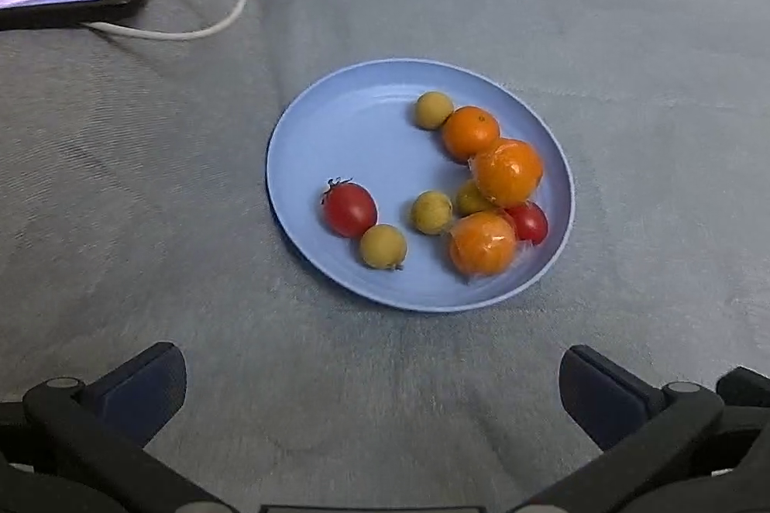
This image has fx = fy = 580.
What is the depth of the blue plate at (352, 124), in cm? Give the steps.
True span ≈ 19.6 cm
Opposite edges: (268, 144), (571, 227)
Span in the image = √((571 − 268)² + (227 − 144)²) = 314 px
Depth = focal length × true span ÷ span in the image = 580 × 19.6 ÷ 314 = 36.2 cm
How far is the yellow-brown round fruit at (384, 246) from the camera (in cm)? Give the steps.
True span ≈ 2.7 cm
Opposite edges: (359, 246), (407, 246)
Span in the image = 407 − 359 = 48 px
Depth = focal length × true span ÷ span in the image = 580 × 2.7 ÷ 48 = 32.6 cm
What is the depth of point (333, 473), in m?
0.261
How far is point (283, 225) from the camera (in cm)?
32.1
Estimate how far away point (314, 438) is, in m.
0.264
